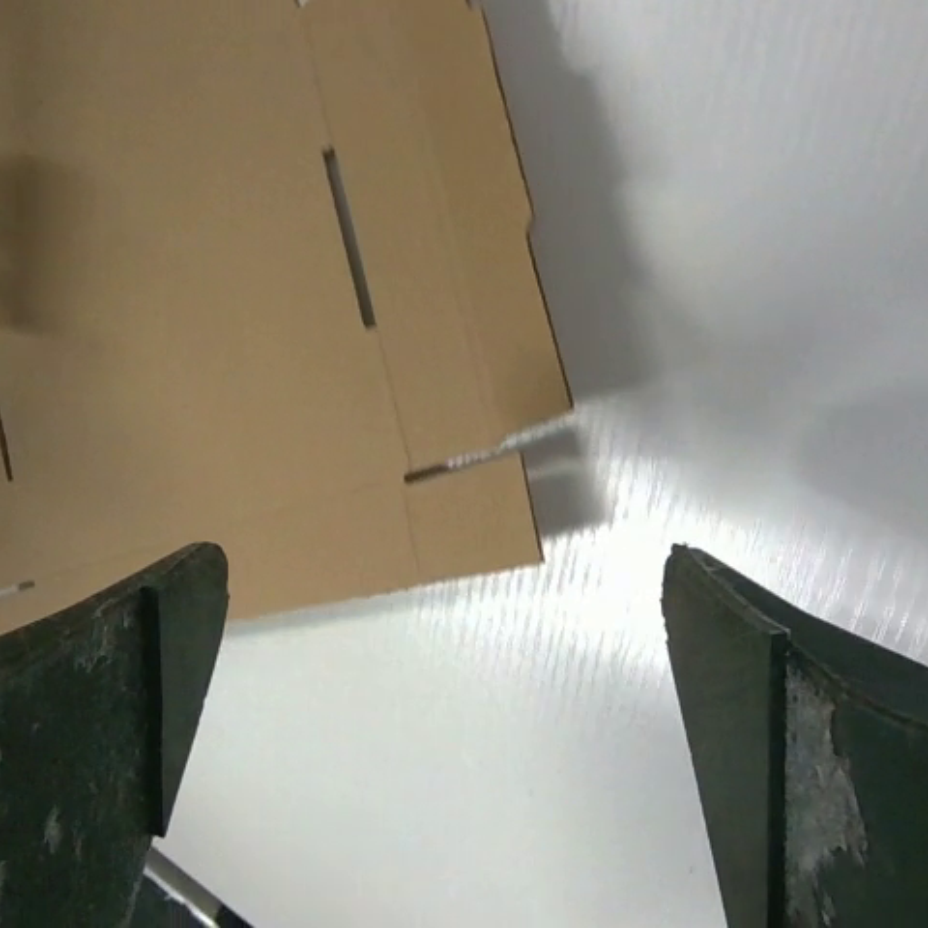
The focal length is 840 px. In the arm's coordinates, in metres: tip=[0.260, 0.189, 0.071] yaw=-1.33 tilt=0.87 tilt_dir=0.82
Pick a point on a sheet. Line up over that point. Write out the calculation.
Sheet: pixel (203, 290)
Spot straight below the gripper: (603, 495)
Error right in the picture ≈ -0.135 m
Error up in the picture ≈ 0.051 m
Picture right, in the arm's axes = (cos(yaw), sin(yaw)) = (cos(-1.33), sin(-1.33)) = (0.238, -0.971)
Picture up, in the arm's axes = (-sin(yaw), cos(yaw)) = (0.971, 0.238)
Move = error right * picture right + error up * picture up = -0.135 * (0.238, -0.971) + 0.051 * (0.971, 0.238) = (0.017, 0.143) m
Target = tip + move = (0.260, 0.189) + (0.017, 0.143) = (0.277, 0.332) m
Distance to move = sqrt(0.017^2 + 0.143^2) = 0.144 m
Lined up before moving (within 0.02 m)? 0.144 >= 0.02, so no
